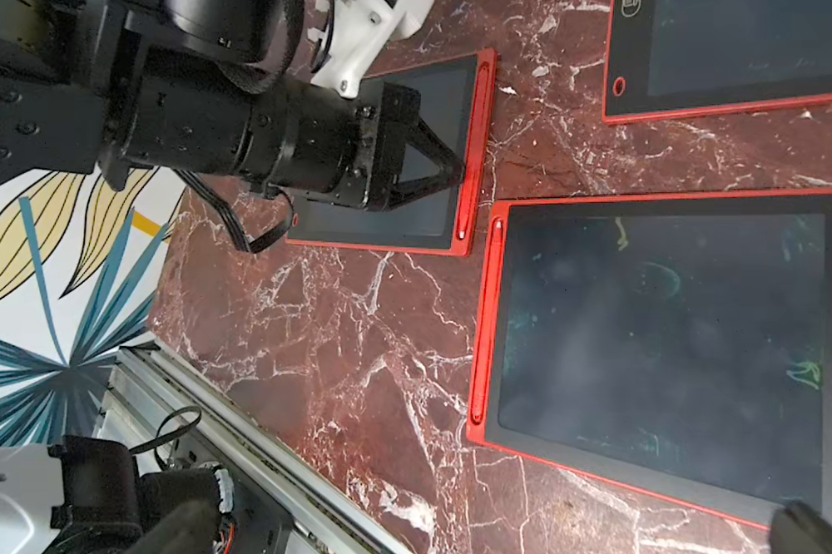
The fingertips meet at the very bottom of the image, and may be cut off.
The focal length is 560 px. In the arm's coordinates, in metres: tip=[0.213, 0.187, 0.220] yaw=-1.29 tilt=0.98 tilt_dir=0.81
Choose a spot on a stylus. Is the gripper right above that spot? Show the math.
Stylus: at (474, 154)
Going straight down, the gripper lands at: (765, 466)
Offset right in the image ≈ -0.164 m
Offset up in the image ≈ 0.184 m
Image right, in the arm's axes = (cos(yaw), sin(yaw)) = (cos(-1.29), sin(-1.29)) = (0.277, -0.961)
Image up, in the arm's axes = (-sin(yaw), cos(yaw)) = (0.961, 0.277)
Move = offset right × image right + offset up × image up = -0.164 × (0.277, -0.961) + 0.184 × (0.961, 0.277) = (0.131, 0.209) m
New position = tip + move = (0.213, 0.187) + (0.131, 0.209) = (0.344, 0.396) m
Length of the move = √(0.131² + 0.209²) = 0.247 m
Lined up (within 0.02 m)? 0.247 ≥ 0.02, so no
